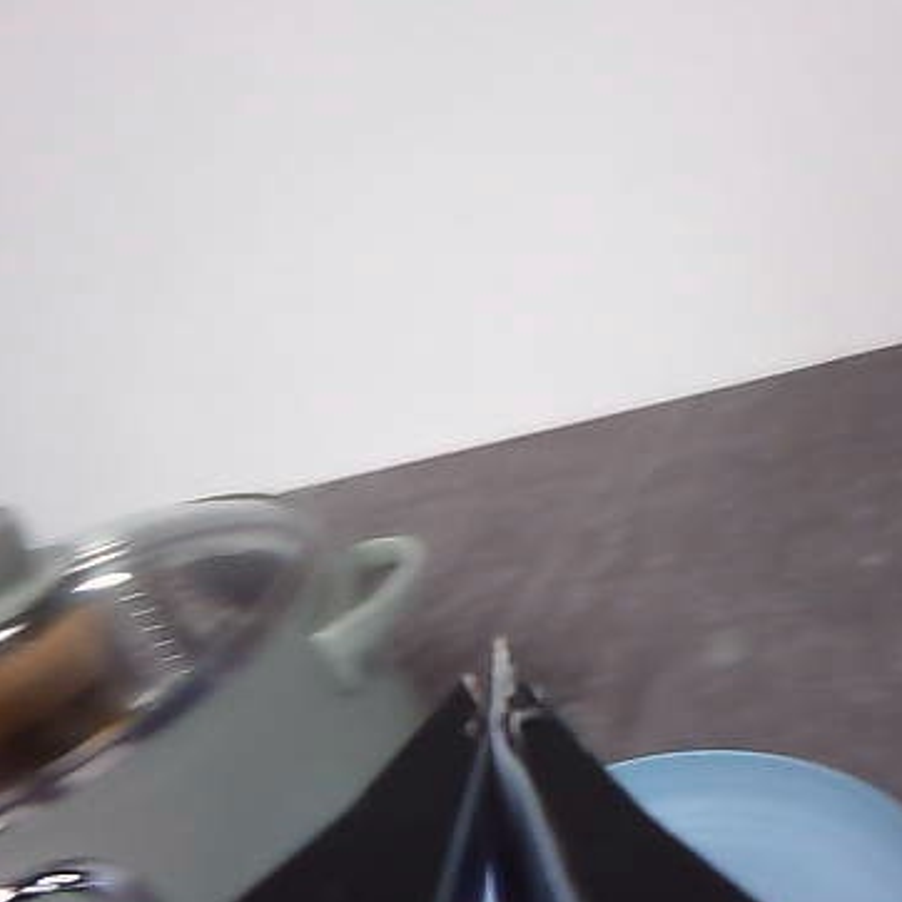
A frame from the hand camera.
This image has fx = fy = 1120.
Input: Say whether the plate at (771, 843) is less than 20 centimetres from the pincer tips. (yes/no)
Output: No.
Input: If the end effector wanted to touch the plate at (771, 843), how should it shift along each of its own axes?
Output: Right 9.5 centimetres; down 17.9 centimetres; forward 19.8 centimetres.
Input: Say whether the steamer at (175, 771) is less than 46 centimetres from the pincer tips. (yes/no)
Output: Yes.
